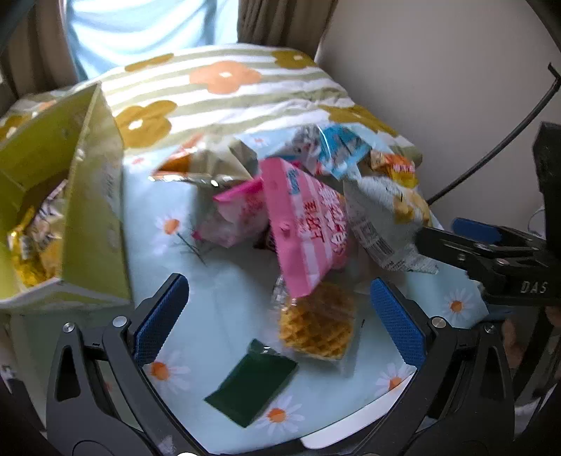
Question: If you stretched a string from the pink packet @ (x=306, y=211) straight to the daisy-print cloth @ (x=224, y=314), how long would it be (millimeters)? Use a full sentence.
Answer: The distance separating the pink packet @ (x=306, y=211) and the daisy-print cloth @ (x=224, y=314) is roughly 130 mm.

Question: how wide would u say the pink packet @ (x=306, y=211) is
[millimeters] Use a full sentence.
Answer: In reality, the pink packet @ (x=306, y=211) is 62 mm wide.

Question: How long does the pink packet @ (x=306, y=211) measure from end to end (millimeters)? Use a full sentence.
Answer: The estimated length of the pink packet @ (x=306, y=211) is 96 mm.

